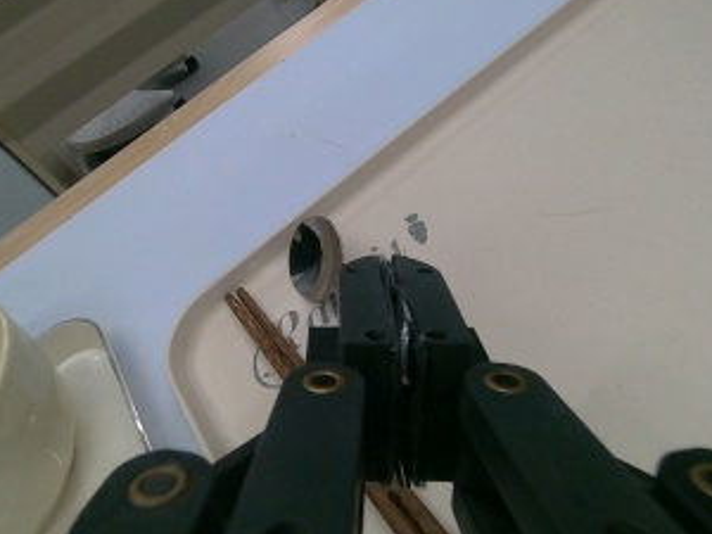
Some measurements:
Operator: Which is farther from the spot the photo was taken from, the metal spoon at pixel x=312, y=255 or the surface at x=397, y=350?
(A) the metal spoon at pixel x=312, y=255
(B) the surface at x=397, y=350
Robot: A
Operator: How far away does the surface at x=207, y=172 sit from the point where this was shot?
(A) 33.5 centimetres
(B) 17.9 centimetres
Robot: A
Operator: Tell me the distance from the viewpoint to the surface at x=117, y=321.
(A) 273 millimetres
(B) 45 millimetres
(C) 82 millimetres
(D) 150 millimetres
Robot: A
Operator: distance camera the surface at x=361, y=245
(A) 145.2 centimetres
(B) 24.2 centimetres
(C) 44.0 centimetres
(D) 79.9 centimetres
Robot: B
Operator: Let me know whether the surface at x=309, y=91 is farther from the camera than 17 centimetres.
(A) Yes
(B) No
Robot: A
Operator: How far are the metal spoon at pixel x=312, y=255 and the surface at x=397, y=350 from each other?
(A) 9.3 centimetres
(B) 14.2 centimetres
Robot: B
